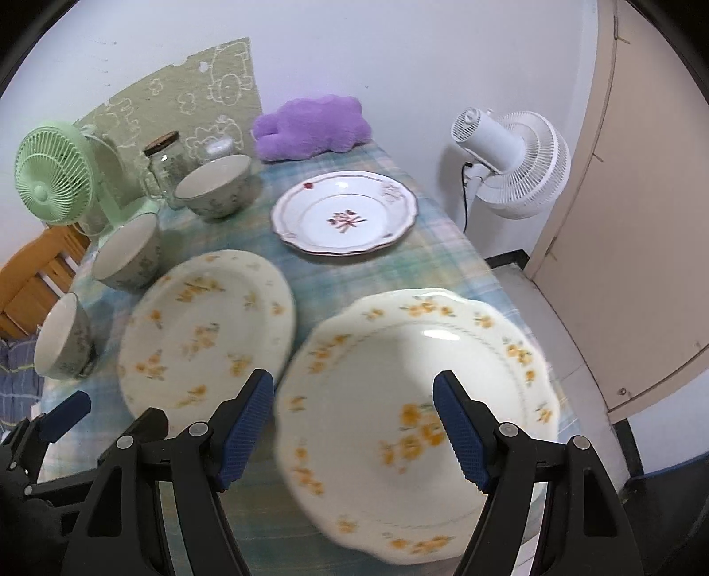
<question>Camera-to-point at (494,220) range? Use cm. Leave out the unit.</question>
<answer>91.7</answer>
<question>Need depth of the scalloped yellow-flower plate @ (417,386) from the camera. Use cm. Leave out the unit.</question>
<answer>20.8</answer>
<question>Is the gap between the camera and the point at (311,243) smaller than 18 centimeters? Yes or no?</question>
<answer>no</answer>
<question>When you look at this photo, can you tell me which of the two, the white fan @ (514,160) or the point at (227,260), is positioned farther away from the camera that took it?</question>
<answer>white fan @ (514,160)</answer>
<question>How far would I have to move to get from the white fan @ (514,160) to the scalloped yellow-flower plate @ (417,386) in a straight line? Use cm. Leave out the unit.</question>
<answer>53.7</answer>
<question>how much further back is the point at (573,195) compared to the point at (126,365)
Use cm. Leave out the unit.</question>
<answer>52.6</answer>
